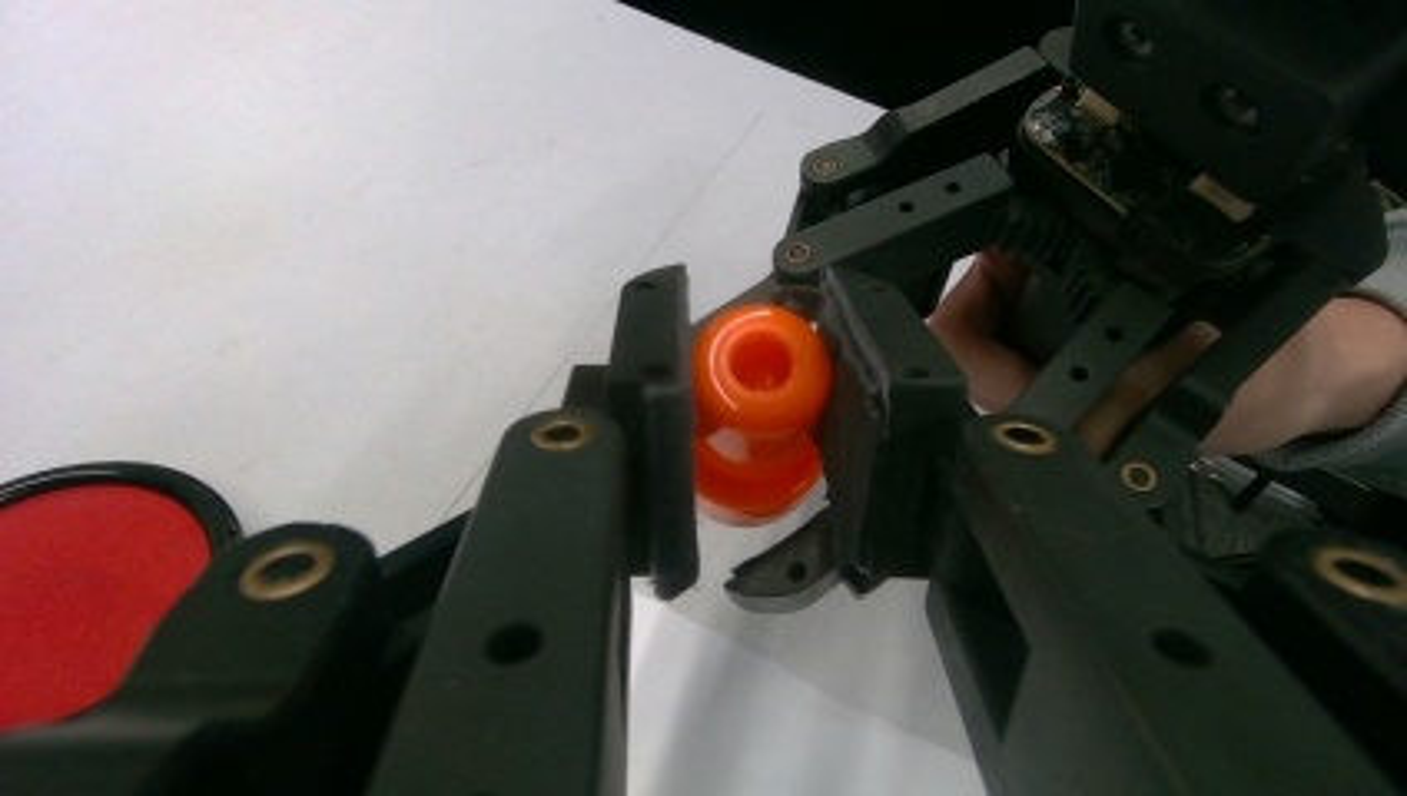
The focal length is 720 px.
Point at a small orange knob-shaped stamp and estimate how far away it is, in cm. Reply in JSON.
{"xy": [758, 349], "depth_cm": 10.5}
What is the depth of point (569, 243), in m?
0.283
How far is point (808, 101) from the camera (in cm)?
41.1
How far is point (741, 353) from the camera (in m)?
0.104
